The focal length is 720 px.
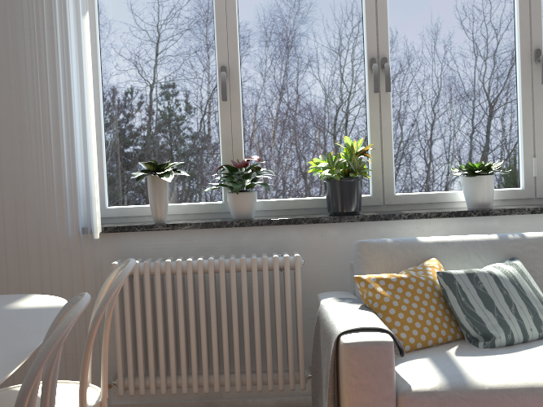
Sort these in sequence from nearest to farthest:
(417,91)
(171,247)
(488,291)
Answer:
(488,291) < (171,247) < (417,91)

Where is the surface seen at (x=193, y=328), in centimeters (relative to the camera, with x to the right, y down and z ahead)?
(-36, 57, 329)

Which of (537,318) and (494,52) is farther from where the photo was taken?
(494,52)

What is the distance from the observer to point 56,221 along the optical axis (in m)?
3.40

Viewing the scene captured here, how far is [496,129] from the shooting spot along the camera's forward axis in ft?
12.4

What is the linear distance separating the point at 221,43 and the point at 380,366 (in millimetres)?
1956

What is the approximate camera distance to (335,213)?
3.53 m

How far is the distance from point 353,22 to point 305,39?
26cm

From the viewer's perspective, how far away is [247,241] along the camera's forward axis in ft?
11.5

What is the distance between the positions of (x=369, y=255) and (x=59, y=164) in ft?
4.93

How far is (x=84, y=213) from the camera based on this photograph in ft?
11.1

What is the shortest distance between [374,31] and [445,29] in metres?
0.37

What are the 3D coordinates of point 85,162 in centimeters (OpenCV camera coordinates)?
(-89, -20, 339)

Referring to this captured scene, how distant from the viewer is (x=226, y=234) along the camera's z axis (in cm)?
349

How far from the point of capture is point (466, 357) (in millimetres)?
2656

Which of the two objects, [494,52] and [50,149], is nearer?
[50,149]

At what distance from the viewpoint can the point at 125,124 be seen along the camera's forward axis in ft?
12.2

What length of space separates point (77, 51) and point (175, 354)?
1496 millimetres

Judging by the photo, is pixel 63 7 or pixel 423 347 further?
pixel 63 7

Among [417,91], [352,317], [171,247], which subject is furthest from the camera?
[417,91]

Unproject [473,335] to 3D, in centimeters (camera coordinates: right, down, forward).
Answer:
(77, 51, 283)

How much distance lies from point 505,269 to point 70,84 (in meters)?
2.11

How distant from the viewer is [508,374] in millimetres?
2481
